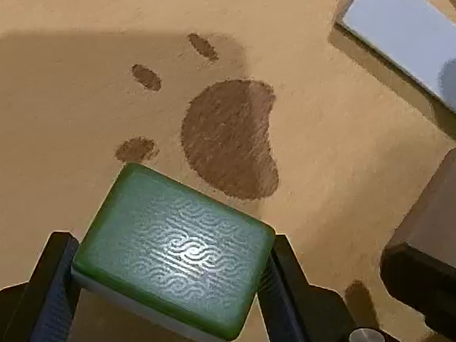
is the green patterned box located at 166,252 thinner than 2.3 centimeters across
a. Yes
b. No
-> b
